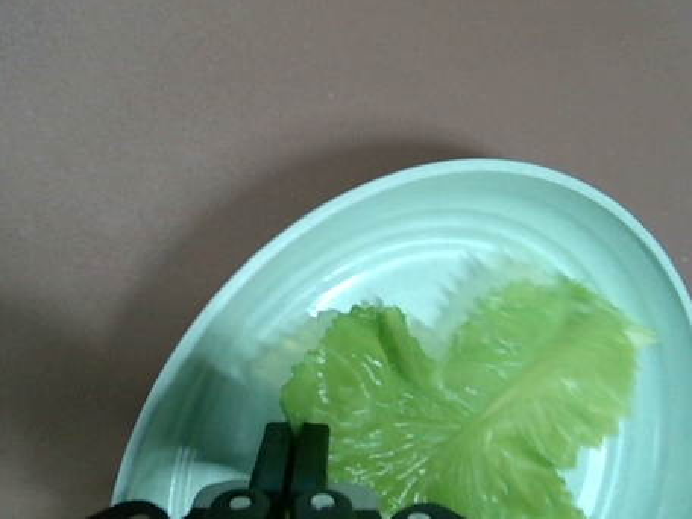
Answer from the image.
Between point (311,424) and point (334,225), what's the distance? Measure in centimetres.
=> 5.3 cm
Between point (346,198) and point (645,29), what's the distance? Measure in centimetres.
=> 13.4 cm
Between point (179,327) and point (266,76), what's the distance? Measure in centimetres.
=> 7.0 cm
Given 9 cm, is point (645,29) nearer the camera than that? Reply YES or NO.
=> NO
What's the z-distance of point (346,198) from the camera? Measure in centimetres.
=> 15.2 cm
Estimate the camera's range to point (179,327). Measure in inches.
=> 6.0 in
